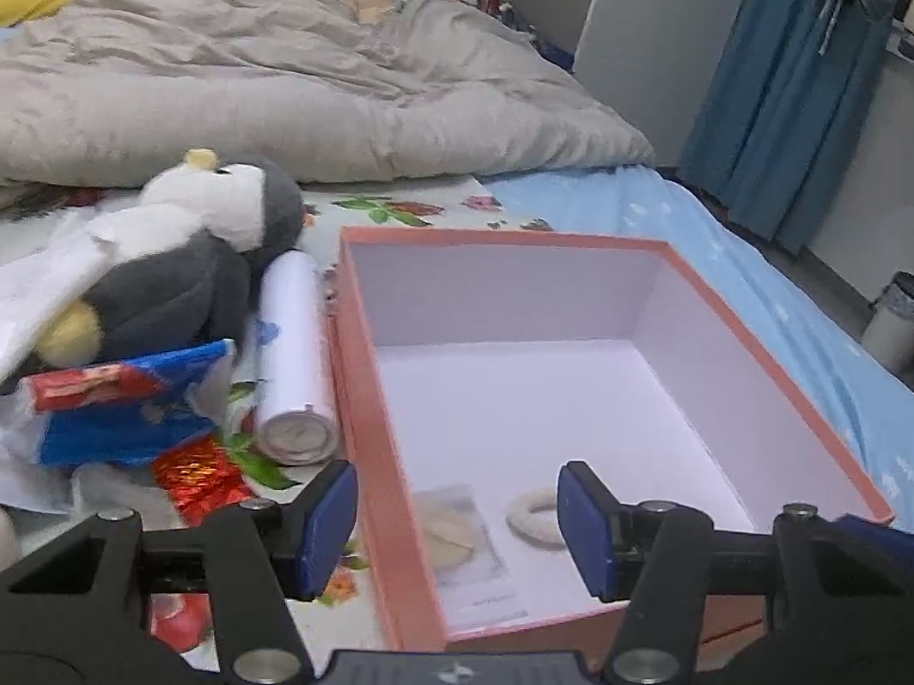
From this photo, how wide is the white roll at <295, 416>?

1.9 inches

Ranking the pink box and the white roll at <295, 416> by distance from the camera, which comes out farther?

the pink box

